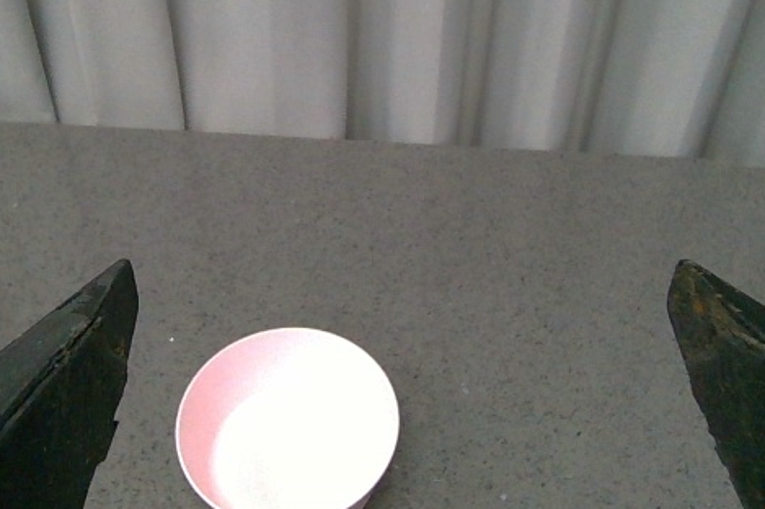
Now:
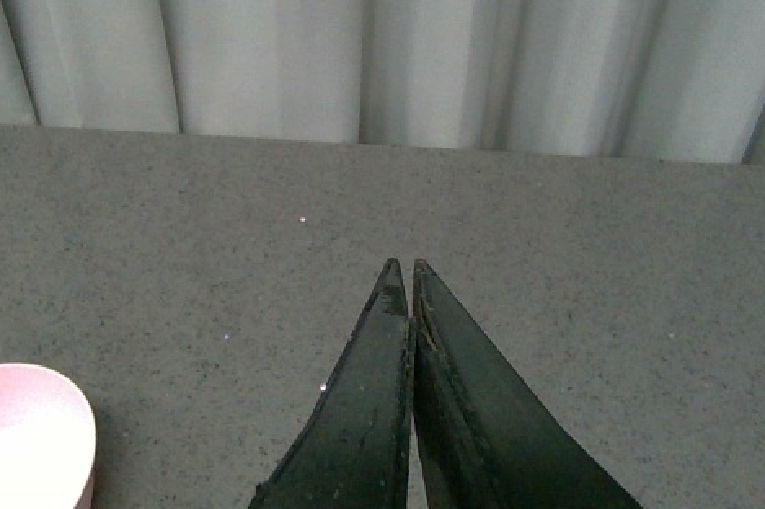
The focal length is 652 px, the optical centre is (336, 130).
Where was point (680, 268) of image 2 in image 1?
[624, 242]
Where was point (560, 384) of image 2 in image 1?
[510, 332]
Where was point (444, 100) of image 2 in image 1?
[420, 99]
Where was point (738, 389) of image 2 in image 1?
[663, 337]
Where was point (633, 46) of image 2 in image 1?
[588, 51]
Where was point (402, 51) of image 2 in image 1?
[382, 55]
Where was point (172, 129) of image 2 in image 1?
[178, 127]
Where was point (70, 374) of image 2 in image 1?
hidden
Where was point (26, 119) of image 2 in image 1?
[47, 118]
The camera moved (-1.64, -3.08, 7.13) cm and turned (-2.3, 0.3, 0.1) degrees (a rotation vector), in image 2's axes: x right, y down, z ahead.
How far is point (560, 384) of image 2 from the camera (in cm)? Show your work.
Same point in image 1: (510, 332)
Lens distortion: small
Corrected for the turn = (510, 332) rotated by (2.3, -0.3, -0.1) degrees = (505, 303)
Shift in y = 303 - 384 = -81 px
Pixels from centre = 303 - 130 = 173 px
Depth = (focal length * move down - pixels from centre * move ahead) / shift = (652 * (-3.08) - 173 * 7.13) / (-81) = (-2008.16 - 1233.49) / (-81) = -3241.65 / (-81) = 40.0 cm
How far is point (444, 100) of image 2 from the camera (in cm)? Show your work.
Same point in image 1: (420, 99)
Lens distortion: small
Corrected for the turn = (420, 99) rotated by (2.3, -0.3, -0.1) degrees = (417, 73)
Shift in x = 417 - 444 = -27 px
Pixels from centre = 417 - 336 = 81 px
Depth = (focal length * move right - pixels from centre * move ahead) / shift = (652 * (-1.64) - 81 * 7.13) / (-27) = (-1069.28 - 577.53) / (-27) = -1646.81 / (-27) = 61.0 cm
